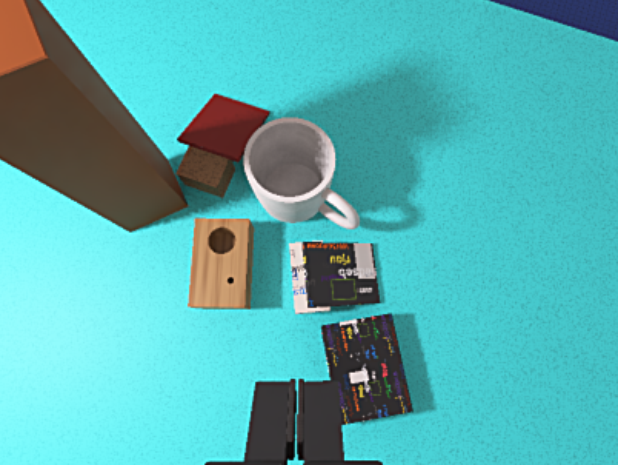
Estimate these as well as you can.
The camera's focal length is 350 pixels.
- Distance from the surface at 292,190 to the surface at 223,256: 10.5 centimetres
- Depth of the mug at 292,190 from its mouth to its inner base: 7.0 centimetres
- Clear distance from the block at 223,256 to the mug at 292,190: 1.9 centimetres
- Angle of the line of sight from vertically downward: 16 degrees
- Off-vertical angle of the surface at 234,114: 69 degrees
